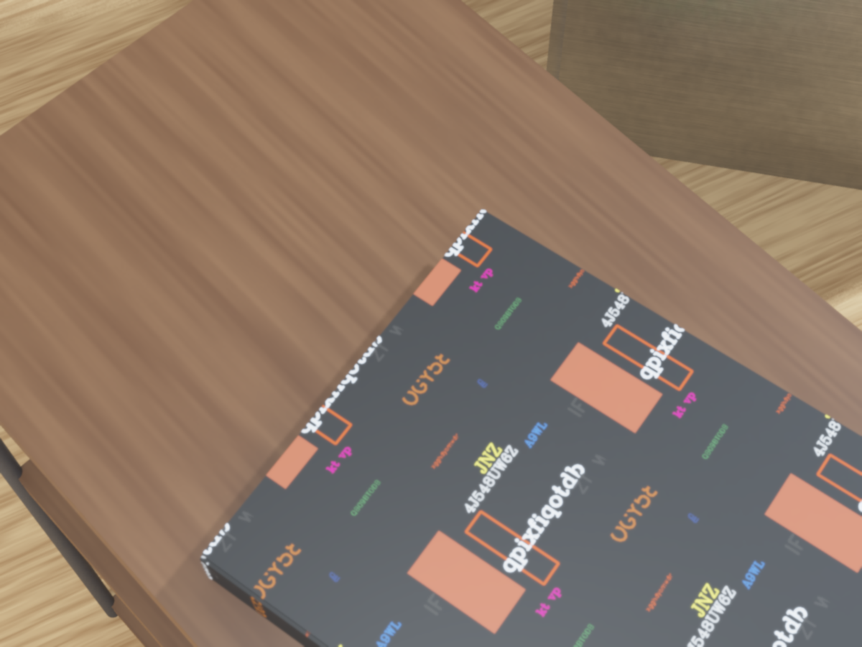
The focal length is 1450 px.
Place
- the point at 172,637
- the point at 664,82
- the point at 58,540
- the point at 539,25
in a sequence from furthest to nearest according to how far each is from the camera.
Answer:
the point at 539,25, the point at 664,82, the point at 58,540, the point at 172,637

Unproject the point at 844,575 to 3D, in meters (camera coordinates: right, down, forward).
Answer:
(0.104, 0.063, 0.365)

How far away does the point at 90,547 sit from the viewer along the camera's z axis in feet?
1.909

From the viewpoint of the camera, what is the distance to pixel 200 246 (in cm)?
42.9

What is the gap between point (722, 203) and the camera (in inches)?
35.13

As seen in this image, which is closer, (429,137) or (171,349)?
(171,349)

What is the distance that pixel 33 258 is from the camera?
42.7 cm

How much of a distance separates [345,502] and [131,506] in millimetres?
62

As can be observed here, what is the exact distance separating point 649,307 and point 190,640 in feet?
0.520

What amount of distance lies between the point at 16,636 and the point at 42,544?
0.169 ft

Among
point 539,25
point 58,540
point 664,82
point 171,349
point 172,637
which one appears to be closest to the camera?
point 171,349

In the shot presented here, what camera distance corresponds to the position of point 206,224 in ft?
1.418

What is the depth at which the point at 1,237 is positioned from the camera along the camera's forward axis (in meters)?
0.431

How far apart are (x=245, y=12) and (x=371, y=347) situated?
0.450 feet

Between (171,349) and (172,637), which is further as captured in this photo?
(172,637)

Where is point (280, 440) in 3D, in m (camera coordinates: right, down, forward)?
(-0.042, 0.032, 0.400)

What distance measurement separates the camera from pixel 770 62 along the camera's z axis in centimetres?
80.7

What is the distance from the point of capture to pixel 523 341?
395 mm

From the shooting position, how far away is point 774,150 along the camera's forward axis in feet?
2.879

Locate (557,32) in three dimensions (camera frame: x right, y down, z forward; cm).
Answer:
(7.2, -16.6, 82.5)

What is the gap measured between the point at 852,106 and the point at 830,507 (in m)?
0.503

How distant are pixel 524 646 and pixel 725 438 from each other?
78mm

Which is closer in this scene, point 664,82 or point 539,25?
point 664,82
